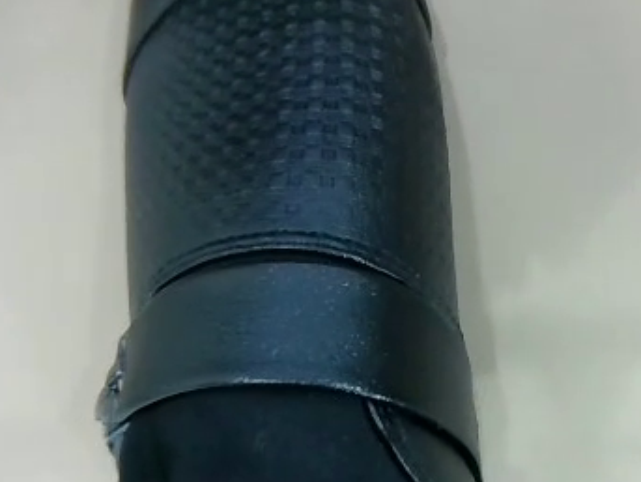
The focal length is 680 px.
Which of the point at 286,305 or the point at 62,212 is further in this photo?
the point at 62,212

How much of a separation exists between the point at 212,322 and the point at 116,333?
12.6 centimetres

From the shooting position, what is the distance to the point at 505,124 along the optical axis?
182mm

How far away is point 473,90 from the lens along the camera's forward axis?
183 millimetres

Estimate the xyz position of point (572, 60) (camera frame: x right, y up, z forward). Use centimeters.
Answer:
(6.8, 5.2, 17.6)

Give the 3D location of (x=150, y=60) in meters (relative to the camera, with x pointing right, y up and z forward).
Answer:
(-0.041, 0.043, 0.154)

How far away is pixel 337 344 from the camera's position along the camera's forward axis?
9.8 cm

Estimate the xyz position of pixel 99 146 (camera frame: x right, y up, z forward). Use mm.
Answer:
(-72, 32, 212)

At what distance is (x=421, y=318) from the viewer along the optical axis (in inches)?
4.31

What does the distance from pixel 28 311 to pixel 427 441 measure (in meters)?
0.174

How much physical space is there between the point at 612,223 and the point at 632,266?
0.014m

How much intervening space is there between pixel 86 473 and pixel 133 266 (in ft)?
0.439

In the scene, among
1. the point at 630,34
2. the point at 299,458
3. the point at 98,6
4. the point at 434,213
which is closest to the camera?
the point at 299,458

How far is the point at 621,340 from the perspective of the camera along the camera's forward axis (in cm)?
17.9

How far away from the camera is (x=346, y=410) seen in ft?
0.308

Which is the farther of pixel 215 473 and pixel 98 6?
pixel 98 6

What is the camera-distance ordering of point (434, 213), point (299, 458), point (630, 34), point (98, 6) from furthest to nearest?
1. point (98, 6)
2. point (630, 34)
3. point (434, 213)
4. point (299, 458)

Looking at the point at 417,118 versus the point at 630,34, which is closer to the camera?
the point at 417,118

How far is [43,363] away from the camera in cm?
22.6

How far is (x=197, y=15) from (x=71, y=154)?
0.298 feet

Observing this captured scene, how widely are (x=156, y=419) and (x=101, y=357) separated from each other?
131mm

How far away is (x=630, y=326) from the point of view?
177 millimetres

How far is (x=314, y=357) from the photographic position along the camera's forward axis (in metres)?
0.097
